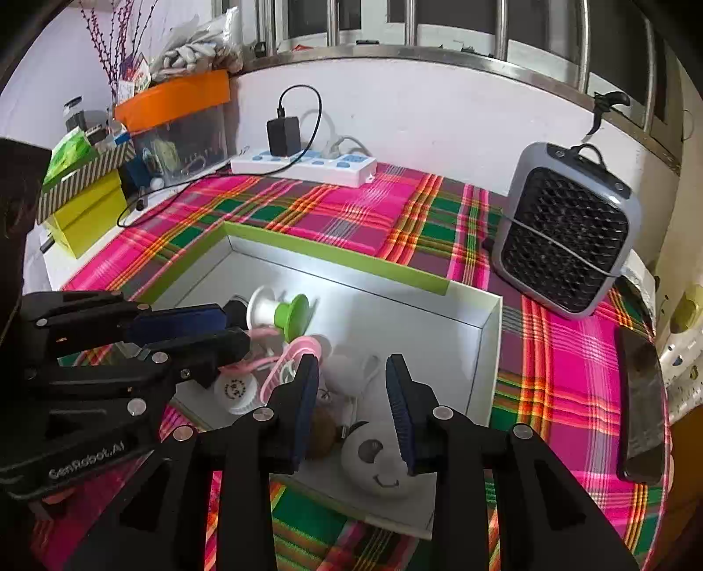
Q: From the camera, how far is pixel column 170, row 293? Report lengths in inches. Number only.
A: 7.5
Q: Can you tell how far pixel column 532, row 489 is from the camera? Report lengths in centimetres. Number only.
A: 4.2
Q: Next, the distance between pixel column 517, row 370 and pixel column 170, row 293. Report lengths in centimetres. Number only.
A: 27.8
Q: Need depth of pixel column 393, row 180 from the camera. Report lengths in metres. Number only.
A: 0.380
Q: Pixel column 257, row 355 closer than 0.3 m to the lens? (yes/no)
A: Yes
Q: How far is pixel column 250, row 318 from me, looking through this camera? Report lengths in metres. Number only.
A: 0.163
